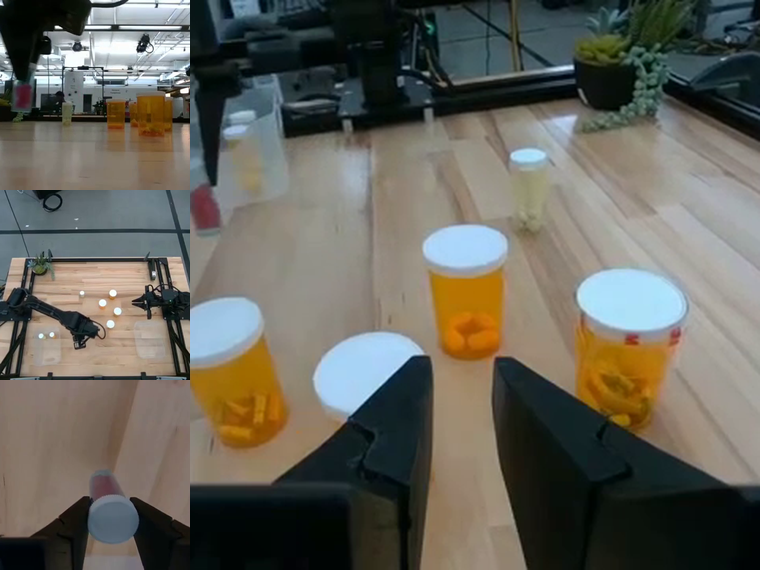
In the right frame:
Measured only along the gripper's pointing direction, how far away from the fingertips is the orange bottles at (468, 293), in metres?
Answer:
around 0.157 m
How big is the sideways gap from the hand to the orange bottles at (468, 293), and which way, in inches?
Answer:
right 0.6 in
